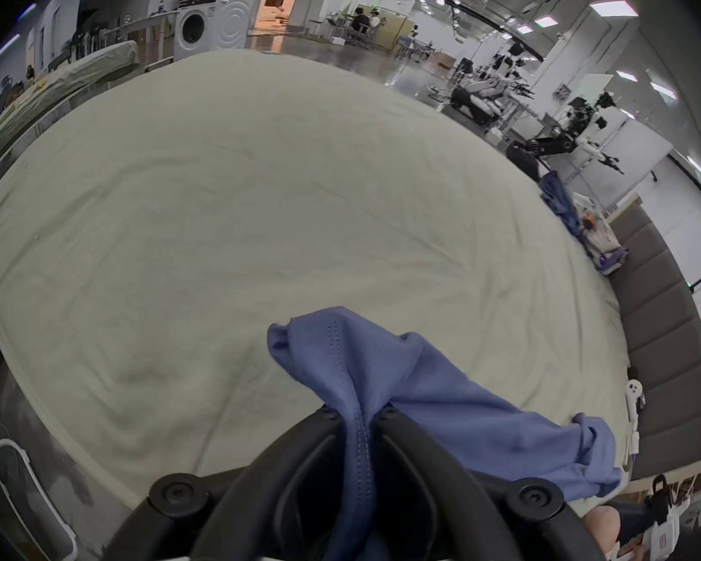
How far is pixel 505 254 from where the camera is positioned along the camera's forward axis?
37.3 centimetres

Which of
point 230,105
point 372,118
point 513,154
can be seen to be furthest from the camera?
point 513,154

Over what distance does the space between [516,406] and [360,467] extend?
0.259 metres

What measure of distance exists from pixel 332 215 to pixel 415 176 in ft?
0.669

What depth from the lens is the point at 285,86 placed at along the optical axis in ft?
1.561

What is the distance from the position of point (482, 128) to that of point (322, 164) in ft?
12.769

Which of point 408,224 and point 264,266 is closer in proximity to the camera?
point 264,266

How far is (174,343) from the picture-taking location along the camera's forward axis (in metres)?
0.158

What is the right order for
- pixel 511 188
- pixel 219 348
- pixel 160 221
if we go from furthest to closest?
pixel 511 188, pixel 160 221, pixel 219 348

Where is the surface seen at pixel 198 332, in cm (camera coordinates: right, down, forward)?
(-12.2, 4.0, 17.0)

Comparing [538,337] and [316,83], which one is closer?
[538,337]

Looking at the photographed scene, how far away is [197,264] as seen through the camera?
0.197 m

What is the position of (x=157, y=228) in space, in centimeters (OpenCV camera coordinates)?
(-20.0, -5.6, 19.9)

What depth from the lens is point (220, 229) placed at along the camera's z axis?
223 millimetres

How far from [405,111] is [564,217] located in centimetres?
71.9

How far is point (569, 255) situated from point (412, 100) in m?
0.739

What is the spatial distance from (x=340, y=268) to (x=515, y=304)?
27.3 centimetres

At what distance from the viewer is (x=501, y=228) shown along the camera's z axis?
416 mm

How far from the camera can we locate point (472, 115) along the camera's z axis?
2.872 metres

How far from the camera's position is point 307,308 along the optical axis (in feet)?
0.694

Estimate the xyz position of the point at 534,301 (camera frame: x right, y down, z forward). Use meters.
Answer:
(0.317, 0.032, 0.341)

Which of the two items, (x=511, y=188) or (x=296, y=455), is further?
(x=511, y=188)

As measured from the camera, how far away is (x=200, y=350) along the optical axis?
164 millimetres
